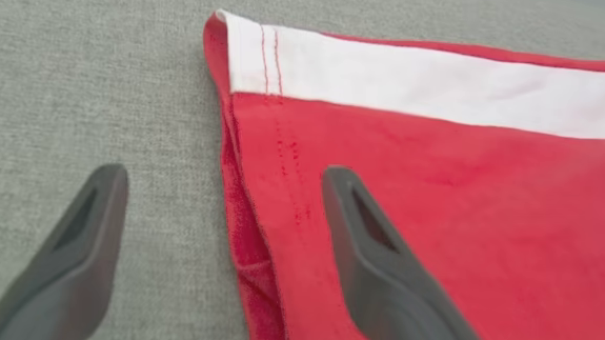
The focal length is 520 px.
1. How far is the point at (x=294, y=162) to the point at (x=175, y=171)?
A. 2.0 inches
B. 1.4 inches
B
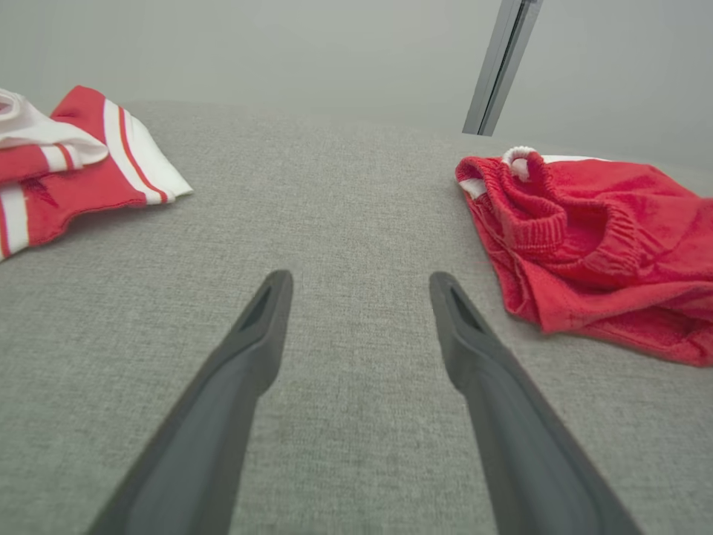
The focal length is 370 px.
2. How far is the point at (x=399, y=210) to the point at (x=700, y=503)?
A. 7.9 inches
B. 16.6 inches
A
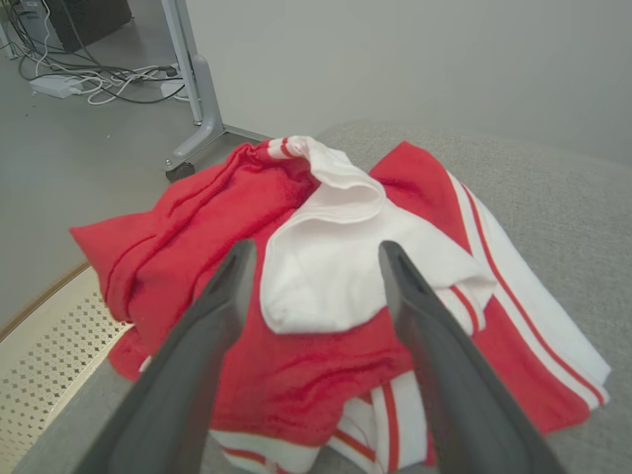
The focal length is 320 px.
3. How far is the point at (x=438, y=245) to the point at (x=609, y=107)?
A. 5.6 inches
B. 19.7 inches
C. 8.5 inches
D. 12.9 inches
B
